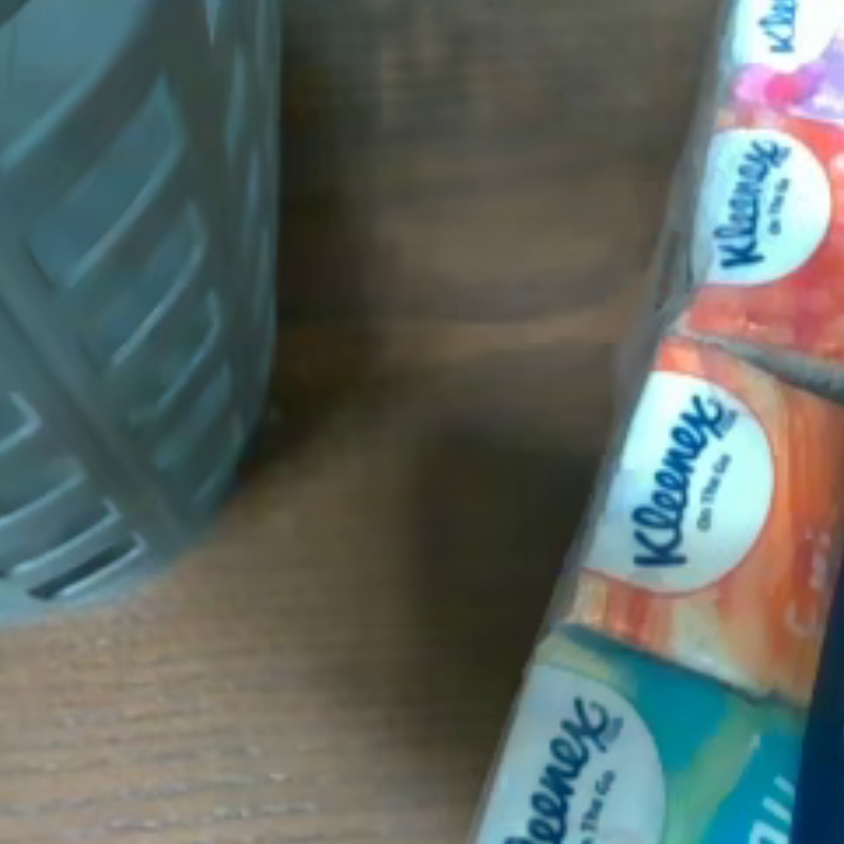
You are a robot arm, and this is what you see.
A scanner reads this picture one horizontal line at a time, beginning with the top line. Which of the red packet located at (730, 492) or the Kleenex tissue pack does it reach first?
the red packet
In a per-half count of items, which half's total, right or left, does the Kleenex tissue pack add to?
right
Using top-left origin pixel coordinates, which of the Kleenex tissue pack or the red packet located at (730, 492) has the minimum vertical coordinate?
the red packet
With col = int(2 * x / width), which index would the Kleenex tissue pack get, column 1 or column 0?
column 1
